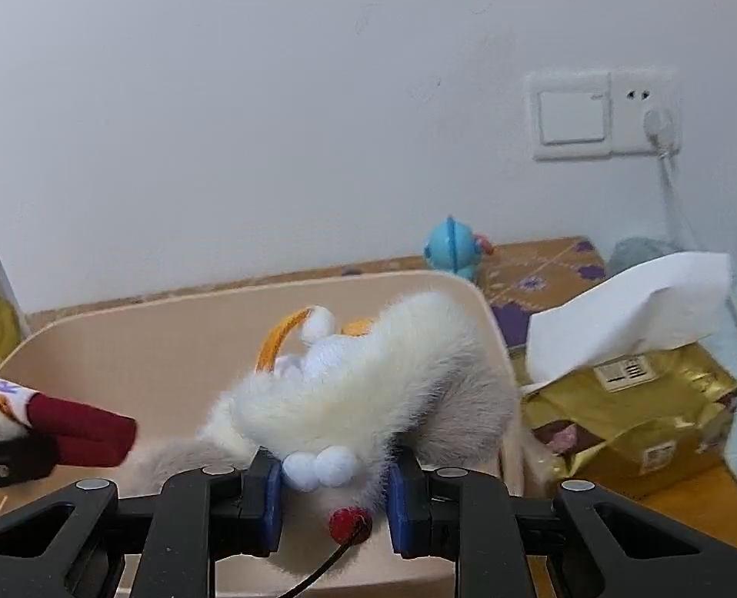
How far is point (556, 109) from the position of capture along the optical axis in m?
0.524

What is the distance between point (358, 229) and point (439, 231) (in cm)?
11.8

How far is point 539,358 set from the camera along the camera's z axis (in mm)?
300

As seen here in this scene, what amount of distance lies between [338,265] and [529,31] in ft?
1.027

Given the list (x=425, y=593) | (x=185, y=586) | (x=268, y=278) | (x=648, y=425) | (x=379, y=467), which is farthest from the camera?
(x=268, y=278)

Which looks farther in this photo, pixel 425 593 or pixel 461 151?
pixel 461 151

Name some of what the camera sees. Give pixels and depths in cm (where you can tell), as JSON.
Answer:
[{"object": "gold tissue pack", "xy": [627, 398], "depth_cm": 27.7}, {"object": "small blue toy", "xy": [454, 244], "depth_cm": 49.5}, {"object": "orange strap", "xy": [278, 335]}]

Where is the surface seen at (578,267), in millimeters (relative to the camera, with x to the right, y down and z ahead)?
(203, -31, 530)

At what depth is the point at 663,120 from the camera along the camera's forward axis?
0.521 metres

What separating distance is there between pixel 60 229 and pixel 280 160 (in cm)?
27.4

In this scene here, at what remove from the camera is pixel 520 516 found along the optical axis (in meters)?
0.088

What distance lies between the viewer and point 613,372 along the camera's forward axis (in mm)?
289

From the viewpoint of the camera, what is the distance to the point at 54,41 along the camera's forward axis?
1.590 ft

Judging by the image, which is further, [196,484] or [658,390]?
[658,390]

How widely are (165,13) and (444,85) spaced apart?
0.912 feet

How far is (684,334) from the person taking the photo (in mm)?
287

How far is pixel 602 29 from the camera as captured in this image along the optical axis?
0.485 metres

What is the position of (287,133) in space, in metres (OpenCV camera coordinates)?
(-0.078, -0.163, 0.543)
